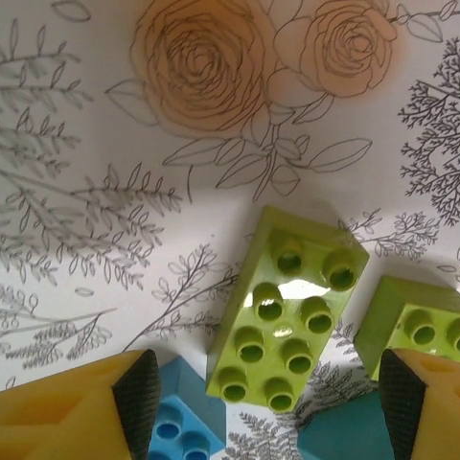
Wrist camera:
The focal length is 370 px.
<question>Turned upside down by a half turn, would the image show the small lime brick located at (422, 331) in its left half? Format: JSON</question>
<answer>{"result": "yes"}</answer>
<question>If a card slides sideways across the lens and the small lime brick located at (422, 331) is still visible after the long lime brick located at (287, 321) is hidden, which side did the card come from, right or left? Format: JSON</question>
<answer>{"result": "left"}</answer>
